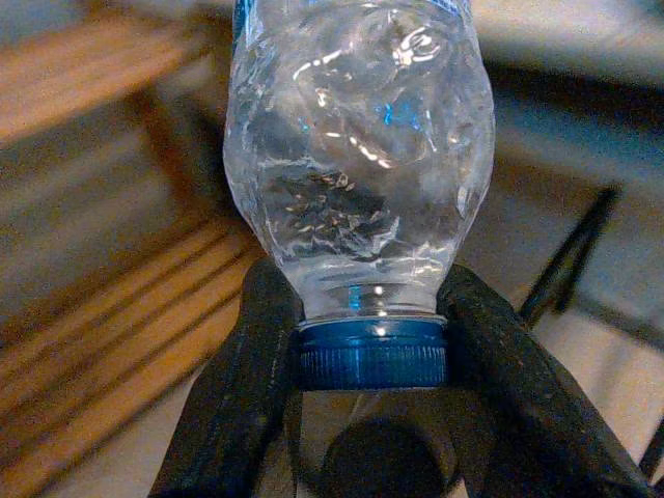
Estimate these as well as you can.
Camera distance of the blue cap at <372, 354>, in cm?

6.8 cm

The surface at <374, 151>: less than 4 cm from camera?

nope

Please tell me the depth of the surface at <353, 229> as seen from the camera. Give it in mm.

80 mm

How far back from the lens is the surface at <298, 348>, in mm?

71 mm

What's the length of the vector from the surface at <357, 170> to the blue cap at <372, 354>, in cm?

3.4 cm

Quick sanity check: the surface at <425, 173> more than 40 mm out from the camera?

yep

